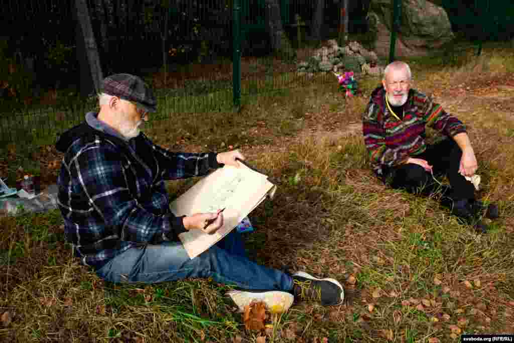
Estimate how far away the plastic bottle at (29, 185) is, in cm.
438.7
